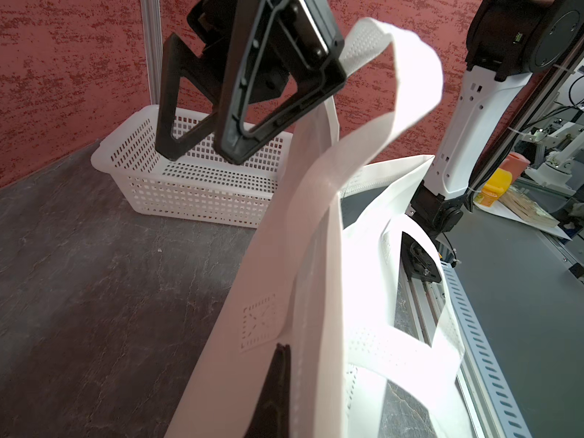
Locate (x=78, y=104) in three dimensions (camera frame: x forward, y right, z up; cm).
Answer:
(53.0, -46.0, 23.2)

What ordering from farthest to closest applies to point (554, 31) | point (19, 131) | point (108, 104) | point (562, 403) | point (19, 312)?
point (108, 104)
point (19, 131)
point (562, 403)
point (19, 312)
point (554, 31)

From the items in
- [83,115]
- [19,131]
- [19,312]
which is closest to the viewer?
[19,312]

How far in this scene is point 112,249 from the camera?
37.3 centimetres

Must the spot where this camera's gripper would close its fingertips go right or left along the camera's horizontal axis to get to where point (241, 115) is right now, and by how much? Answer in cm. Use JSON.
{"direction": "left", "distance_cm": 2.4}

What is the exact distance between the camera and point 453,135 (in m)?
0.386

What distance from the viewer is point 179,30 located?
2.181ft

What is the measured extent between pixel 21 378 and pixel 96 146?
18.06 inches

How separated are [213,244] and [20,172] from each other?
0.389 m

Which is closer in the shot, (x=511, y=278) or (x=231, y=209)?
(x=231, y=209)

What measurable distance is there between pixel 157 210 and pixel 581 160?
162.6 centimetres

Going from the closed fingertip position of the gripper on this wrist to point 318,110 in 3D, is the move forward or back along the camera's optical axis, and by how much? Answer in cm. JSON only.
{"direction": "forward", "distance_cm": 5.4}

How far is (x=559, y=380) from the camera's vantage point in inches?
15.54

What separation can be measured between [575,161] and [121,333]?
5.506 ft

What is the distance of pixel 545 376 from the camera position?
394 mm

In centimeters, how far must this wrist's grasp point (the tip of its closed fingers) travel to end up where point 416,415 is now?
31.9

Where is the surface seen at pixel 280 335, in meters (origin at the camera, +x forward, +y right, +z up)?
(0.108, -0.005, -0.048)

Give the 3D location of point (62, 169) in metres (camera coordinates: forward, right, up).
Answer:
(0.472, -0.440, 0.090)

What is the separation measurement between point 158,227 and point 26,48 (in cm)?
35.7

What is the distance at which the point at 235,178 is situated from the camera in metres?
0.580

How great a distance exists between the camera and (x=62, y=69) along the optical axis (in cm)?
47.9

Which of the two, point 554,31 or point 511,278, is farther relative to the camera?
point 511,278

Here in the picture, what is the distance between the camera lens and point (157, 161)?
21.06 inches

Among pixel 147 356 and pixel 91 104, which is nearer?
pixel 147 356

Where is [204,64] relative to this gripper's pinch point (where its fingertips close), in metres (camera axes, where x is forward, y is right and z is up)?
(0.087, -0.066, 0.158)

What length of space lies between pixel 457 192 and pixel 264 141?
42.5cm

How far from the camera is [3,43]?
38.2 cm
